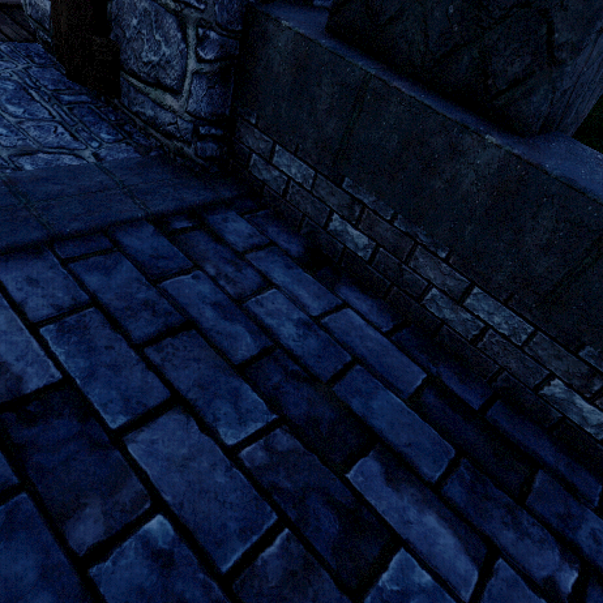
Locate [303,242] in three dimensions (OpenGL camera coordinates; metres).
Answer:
(0.02, 0.39, -2.79)

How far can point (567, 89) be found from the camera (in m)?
2.02

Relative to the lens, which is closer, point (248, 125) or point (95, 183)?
point (95, 183)

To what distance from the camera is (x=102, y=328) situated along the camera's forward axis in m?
1.83

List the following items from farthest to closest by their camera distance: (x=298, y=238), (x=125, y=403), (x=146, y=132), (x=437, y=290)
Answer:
(x=146, y=132) > (x=298, y=238) > (x=437, y=290) > (x=125, y=403)

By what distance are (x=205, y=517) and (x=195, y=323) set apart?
0.91 meters

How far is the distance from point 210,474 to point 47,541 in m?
0.51

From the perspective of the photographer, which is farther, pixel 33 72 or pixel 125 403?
pixel 33 72

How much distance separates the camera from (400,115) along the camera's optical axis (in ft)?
6.92

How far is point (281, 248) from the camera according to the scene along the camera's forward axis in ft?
8.70

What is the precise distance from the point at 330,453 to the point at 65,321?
49.4 inches

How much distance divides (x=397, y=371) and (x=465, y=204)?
2.92 ft

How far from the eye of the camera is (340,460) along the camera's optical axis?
1.70 meters

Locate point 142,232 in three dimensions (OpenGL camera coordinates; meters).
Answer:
(-0.88, 0.38, -2.37)

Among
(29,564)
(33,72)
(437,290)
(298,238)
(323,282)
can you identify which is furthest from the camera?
(33,72)

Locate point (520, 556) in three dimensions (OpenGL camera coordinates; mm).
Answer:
(861, -1006, -1577)

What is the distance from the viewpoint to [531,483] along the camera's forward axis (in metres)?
1.87

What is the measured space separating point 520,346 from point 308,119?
1.72 metres

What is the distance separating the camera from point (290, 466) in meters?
1.61

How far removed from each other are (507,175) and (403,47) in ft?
3.12

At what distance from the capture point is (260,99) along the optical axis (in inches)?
106

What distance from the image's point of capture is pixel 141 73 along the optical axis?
2888 mm

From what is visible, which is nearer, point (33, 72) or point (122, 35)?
point (122, 35)
